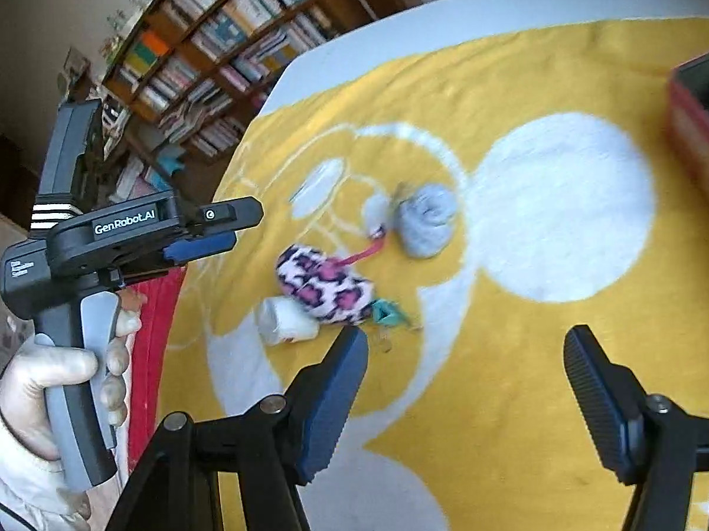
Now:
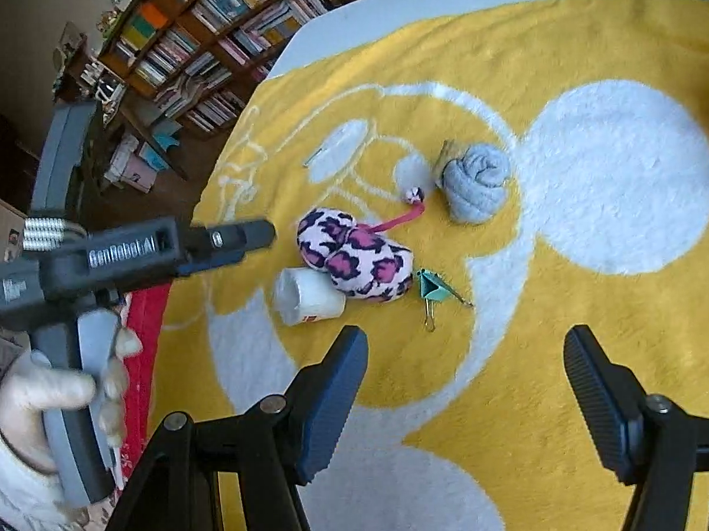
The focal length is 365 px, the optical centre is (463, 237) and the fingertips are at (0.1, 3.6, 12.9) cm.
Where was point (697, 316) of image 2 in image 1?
[626, 339]
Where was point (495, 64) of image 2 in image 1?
[455, 102]
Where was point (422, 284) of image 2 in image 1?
[376, 311]
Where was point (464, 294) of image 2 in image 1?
[414, 319]
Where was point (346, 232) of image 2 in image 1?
[315, 266]
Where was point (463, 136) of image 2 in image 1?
[420, 176]
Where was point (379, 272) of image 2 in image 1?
[341, 301]
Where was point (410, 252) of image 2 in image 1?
[371, 283]
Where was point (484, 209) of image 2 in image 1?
[432, 245]
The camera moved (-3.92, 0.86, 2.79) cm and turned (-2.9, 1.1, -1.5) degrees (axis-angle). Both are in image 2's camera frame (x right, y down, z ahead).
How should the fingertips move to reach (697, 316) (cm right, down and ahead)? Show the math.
In image 1: (626, 339)
Lens distortion: too large to triangulate
Depth ~ 16.4 cm
Right of the camera ~ 12.6 cm
Down from the camera ~ 4.3 cm
Offset = (right, down, depth) - fingertips = (12.6, 4.3, 16.4) - (0.1, 3.6, 12.9) = (12.5, 0.7, 3.5) cm
Between the fingers? no
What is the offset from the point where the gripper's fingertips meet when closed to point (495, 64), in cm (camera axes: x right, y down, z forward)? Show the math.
In image 1: (455, 102)
Lens distortion: too large to triangulate
Depth ~ 29.7 cm
Right of the camera ~ 2.8 cm
Down from the camera ~ -15.4 cm
Offset = (right, down, depth) - fingertips = (2.8, -15.4, 29.7) - (0.1, 3.6, 12.9) = (2.7, -19.0, 16.8) cm
Between the fingers? no
